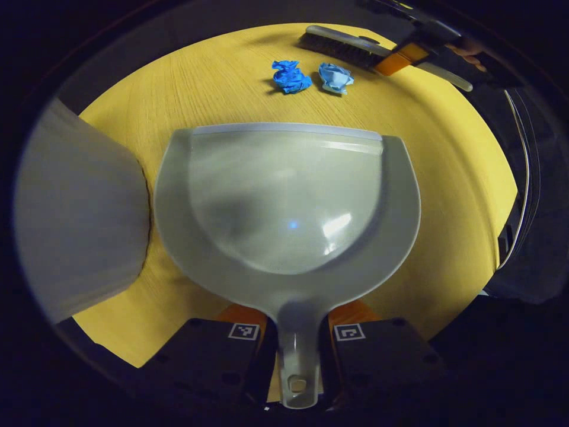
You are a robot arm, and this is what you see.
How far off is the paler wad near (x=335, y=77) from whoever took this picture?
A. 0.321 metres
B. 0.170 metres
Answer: B. 0.170 metres
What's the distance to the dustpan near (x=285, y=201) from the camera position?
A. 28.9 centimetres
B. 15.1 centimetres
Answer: B. 15.1 centimetres
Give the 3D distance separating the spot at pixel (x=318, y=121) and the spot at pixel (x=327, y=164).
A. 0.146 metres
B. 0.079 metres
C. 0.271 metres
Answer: B. 0.079 metres
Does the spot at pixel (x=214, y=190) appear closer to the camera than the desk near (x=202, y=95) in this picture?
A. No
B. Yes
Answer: B. Yes
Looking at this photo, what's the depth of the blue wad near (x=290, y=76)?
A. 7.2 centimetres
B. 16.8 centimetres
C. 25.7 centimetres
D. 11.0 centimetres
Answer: B. 16.8 centimetres
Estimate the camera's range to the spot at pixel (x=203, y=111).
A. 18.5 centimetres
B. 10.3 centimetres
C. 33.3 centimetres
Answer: A. 18.5 centimetres
